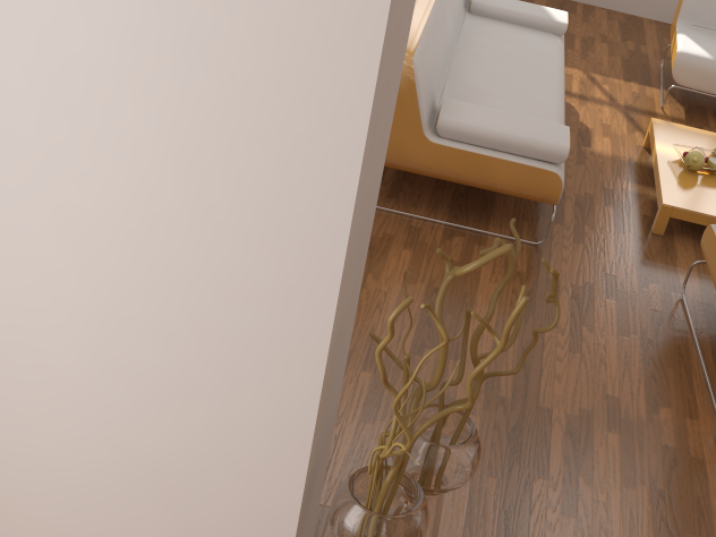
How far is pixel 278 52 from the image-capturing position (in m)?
1.53

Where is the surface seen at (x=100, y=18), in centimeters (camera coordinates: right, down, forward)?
(-39, -38, 156)

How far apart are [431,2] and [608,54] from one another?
7.63 feet

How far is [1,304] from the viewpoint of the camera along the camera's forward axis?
6.21 feet

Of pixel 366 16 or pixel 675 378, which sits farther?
pixel 675 378

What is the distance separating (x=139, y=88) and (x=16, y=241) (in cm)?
40

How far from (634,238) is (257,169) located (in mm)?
2938

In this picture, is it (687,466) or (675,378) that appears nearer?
(687,466)

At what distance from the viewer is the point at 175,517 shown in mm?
2087

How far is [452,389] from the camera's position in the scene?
3182mm

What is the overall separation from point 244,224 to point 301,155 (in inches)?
6.7

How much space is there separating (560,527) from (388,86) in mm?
1542

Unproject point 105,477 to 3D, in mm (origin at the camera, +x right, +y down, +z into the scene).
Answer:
(-507, 422, 2067)

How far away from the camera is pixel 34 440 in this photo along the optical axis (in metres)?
2.05

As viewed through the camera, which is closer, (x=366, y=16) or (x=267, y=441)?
(x=366, y=16)

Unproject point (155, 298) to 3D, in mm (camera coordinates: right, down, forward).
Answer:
(-358, 53, 1814)

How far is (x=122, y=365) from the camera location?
191cm

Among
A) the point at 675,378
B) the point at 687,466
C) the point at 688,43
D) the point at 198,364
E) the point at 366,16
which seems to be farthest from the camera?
the point at 688,43

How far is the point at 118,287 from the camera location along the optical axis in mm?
1818

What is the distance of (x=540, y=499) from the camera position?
2820 millimetres

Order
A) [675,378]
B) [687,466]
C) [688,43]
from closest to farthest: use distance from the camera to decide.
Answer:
[687,466], [675,378], [688,43]

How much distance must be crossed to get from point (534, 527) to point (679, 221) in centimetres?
219

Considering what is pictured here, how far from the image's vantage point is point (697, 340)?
3618 millimetres
